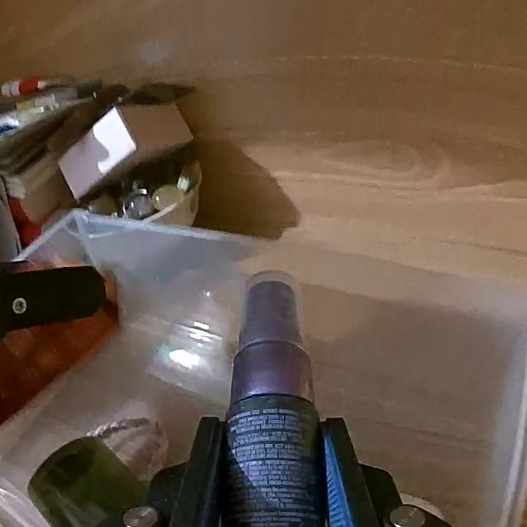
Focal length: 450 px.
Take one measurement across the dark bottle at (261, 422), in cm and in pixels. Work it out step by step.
True span ~ 2.3 cm
Opposite edges: (227, 424), (319, 421)
Apparent span = sqrt((319 - 227)**2 + (424 - 421)**2) = 92 px
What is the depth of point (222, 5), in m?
0.242
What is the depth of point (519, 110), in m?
0.218
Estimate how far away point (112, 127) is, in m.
0.261
